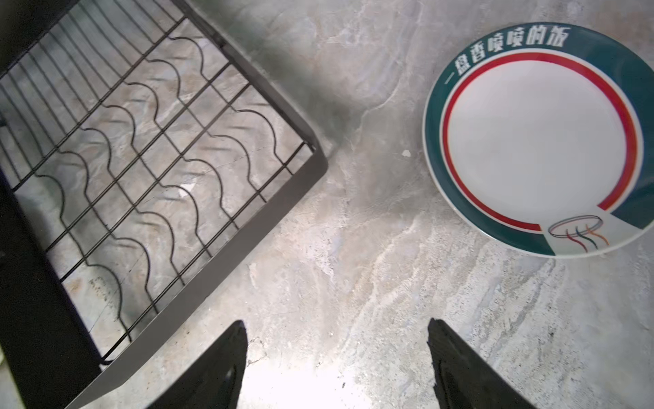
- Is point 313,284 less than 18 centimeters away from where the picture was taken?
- no
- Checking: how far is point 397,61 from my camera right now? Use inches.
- Close to 9.8 inches.
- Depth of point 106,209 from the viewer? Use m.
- Maybe 0.263 meters.
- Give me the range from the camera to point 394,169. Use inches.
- Maybe 9.1 inches.
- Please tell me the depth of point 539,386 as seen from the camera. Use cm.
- About 18.8 centimeters from the camera.
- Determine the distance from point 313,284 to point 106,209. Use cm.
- It's about 25.4 centimeters.
